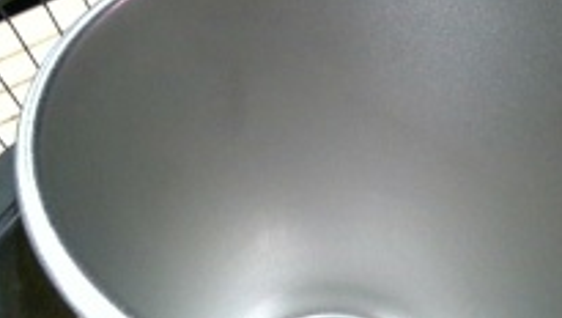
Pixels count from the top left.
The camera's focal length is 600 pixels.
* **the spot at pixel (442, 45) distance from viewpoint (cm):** 11
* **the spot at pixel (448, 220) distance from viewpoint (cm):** 13
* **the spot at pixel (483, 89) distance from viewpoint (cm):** 11
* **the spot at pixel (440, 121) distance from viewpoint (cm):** 12
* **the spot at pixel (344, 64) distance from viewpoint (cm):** 12
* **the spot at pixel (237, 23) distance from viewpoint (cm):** 11
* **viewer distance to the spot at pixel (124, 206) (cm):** 9
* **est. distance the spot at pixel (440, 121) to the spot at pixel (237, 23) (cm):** 5
